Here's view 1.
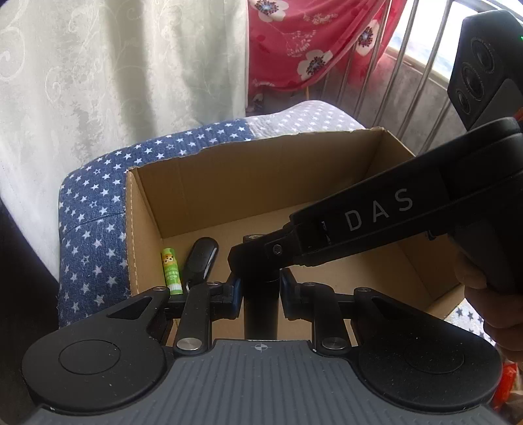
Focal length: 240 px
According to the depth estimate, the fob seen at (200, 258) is 25.7cm from the camera.
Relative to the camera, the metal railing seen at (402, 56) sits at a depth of 79.9cm.
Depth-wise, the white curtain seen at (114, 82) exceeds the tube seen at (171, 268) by 35.8cm.
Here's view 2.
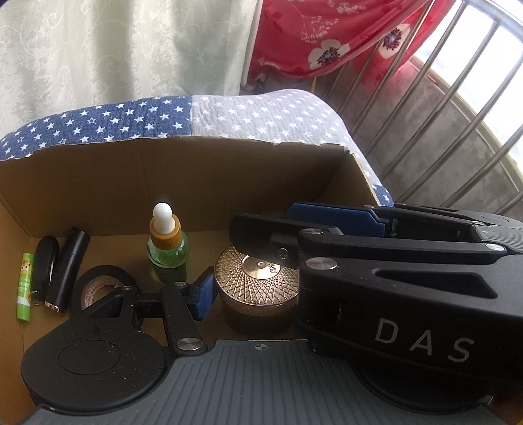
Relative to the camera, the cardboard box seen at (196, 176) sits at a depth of 16.2cm.
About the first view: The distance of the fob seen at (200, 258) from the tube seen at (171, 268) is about 3.6cm.
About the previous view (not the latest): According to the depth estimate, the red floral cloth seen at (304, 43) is 100.5cm from the camera.
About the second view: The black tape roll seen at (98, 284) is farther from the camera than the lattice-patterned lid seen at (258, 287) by 4.5cm.
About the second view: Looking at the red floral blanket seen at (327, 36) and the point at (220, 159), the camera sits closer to the point at (220, 159).
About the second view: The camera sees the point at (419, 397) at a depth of 3.5cm.
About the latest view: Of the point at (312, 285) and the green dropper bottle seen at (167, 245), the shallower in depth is the point at (312, 285).
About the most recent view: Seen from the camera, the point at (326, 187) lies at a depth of 20.2cm.
